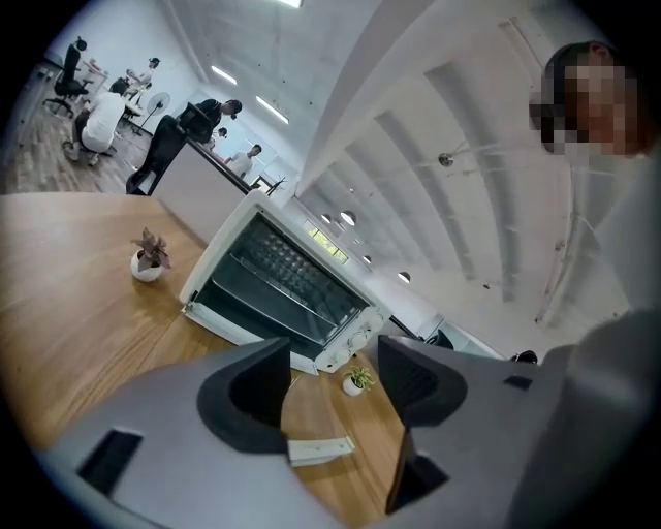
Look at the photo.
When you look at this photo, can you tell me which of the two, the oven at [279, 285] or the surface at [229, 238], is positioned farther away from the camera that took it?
the oven at [279, 285]
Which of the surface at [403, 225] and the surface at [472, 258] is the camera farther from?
the surface at [403, 225]
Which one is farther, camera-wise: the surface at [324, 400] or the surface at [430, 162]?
the surface at [430, 162]
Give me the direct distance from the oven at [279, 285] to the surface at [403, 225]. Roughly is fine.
4.9 m
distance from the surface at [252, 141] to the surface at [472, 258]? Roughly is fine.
6.8 m
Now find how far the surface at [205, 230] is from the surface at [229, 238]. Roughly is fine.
0.4 m
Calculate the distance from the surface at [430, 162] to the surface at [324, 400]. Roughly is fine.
3.5 m
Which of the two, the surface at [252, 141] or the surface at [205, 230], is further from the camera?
the surface at [252, 141]
